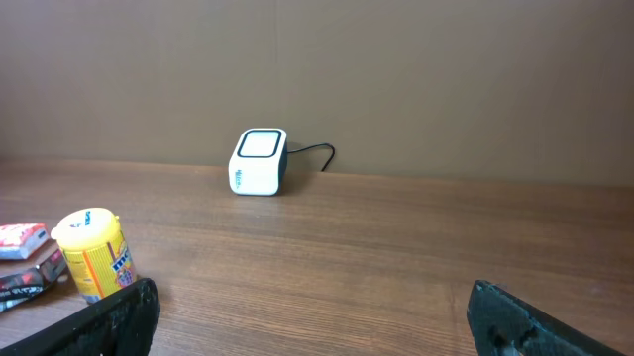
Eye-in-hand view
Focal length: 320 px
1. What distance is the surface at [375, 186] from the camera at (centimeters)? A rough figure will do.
Its depth is about 59cm.
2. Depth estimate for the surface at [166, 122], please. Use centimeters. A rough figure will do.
That's 70cm.
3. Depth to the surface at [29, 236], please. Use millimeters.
429mm or so.
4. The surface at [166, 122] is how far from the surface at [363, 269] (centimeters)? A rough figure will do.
Just about 55cm.
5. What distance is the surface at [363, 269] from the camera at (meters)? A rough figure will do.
Roughly 0.39m.
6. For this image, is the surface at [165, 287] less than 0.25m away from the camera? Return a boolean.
false
